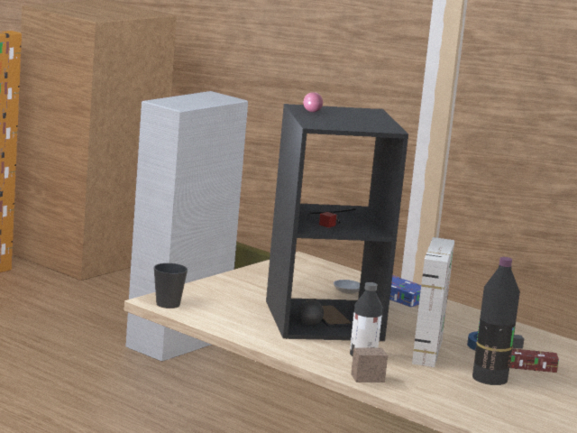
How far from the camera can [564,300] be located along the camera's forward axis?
6.710m

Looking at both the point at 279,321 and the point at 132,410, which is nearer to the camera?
the point at 279,321

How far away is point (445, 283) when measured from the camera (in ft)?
12.567

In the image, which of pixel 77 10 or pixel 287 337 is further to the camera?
pixel 77 10

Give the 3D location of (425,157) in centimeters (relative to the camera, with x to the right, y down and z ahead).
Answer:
(47.0, -20.3, 531.5)

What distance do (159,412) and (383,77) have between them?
2328 millimetres

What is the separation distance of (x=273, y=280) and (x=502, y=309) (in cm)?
68.5

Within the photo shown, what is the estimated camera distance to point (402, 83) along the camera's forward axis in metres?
6.896

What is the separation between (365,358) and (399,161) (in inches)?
20.56

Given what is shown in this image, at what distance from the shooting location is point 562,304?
6.658 meters

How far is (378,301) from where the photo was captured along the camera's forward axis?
3840 mm

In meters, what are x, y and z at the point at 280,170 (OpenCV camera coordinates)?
(-0.020, -0.123, 4.075)

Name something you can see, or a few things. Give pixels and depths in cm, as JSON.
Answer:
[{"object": "bottle", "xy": [367, 319], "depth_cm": 383.0}]

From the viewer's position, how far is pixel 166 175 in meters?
5.430

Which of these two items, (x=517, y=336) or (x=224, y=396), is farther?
(x=224, y=396)

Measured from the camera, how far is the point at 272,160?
7.075 metres

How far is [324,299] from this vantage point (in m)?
4.240

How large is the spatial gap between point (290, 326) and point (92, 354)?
5.785 feet
